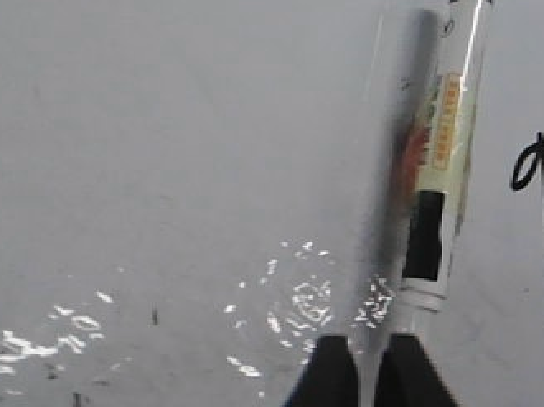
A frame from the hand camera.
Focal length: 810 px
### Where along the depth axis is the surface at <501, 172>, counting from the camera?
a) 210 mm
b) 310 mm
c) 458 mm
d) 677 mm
b

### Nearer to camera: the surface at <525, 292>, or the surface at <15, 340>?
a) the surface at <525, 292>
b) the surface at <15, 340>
b

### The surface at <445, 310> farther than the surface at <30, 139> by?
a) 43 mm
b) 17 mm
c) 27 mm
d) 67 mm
d

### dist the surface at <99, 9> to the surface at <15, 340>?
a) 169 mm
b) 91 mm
b

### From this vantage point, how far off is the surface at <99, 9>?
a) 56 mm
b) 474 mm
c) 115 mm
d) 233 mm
d

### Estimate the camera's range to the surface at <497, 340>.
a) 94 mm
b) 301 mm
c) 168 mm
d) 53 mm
b

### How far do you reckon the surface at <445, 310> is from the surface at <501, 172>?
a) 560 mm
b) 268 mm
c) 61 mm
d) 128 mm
c

